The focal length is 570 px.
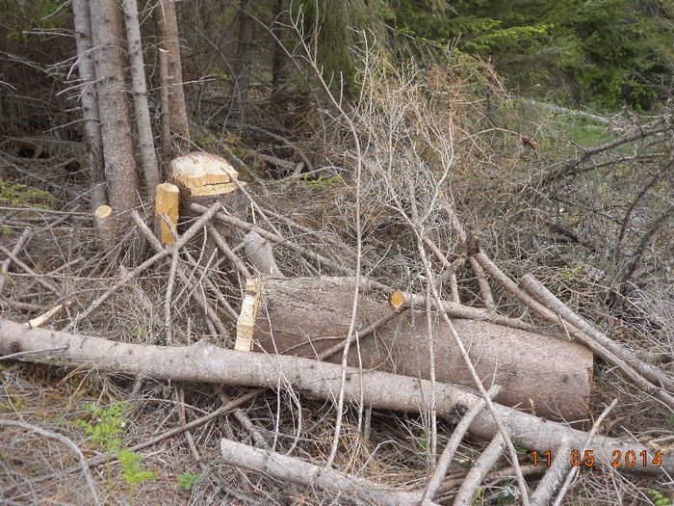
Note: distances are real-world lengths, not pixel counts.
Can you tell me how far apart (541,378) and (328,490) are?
1437mm

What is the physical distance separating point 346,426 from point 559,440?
117cm

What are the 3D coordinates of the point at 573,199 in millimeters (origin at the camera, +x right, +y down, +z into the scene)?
(2161, -493, 5180)

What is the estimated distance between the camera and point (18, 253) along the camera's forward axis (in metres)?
4.51

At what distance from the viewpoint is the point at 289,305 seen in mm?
3533

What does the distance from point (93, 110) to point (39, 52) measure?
2.36m

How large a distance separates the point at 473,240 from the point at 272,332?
1347 millimetres

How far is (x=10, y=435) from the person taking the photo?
2939mm

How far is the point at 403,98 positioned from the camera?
4910 millimetres

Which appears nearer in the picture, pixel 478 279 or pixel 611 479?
pixel 611 479

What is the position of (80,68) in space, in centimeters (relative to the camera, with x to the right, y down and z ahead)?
(-211, -151, 466)

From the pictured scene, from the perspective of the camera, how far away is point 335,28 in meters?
6.07

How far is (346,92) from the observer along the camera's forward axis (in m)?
6.96

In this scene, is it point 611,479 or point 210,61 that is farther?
point 210,61

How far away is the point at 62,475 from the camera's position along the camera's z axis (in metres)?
2.75

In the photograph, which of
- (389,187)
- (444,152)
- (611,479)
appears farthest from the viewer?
(444,152)

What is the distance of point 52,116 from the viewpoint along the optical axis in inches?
259

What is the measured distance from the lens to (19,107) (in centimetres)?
646

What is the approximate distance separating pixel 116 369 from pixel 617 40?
10.2 m

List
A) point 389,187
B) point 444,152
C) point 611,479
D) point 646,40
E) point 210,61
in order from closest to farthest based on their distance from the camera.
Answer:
point 611,479, point 389,187, point 444,152, point 210,61, point 646,40

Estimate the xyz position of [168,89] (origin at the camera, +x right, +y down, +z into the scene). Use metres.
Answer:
(-1.56, -1.51, 5.23)

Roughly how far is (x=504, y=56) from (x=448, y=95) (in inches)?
100

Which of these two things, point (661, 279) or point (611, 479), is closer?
point (611, 479)
